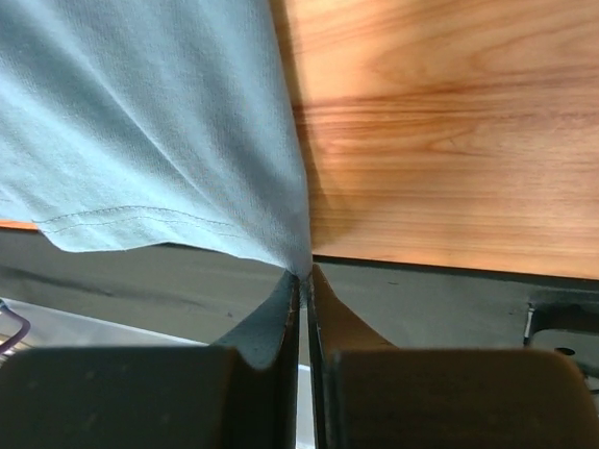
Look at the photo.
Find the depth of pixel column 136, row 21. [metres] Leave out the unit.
0.099
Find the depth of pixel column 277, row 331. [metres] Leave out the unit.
0.085
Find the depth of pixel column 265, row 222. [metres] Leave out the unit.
0.136
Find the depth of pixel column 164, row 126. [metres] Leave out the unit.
0.122
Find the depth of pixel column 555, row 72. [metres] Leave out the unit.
0.074
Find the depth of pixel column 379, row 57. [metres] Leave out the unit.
0.084
